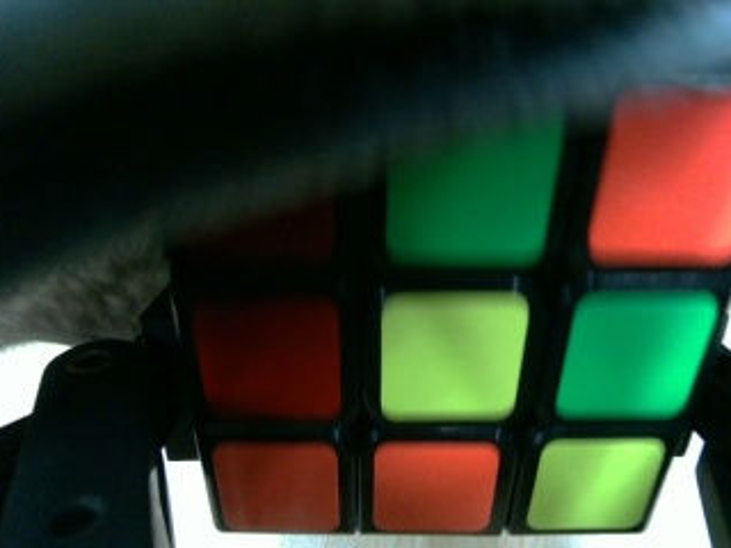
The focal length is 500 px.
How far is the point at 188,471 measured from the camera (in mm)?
165

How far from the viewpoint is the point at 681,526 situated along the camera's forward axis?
132 millimetres

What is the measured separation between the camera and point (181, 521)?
0.519ft

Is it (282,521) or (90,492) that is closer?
(90,492)

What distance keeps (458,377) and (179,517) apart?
133 mm

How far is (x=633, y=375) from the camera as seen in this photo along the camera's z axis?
67 mm

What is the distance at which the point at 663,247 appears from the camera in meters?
0.061

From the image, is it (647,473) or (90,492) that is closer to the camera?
(90,492)

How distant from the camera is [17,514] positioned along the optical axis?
0.159ft

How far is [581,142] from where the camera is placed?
0.056 m

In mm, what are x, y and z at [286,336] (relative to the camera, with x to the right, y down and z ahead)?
(-10, 8, 66)

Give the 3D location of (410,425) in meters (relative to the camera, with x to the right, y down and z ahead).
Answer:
(0.006, 0.022, 0.072)

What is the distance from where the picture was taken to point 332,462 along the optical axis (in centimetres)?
7.5

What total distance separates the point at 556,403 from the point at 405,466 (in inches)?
0.95

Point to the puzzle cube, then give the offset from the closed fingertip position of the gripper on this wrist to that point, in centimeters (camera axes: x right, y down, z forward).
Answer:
(453,352), offset (-0.1, 0.9, -4.5)

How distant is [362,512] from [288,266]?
4.4 centimetres
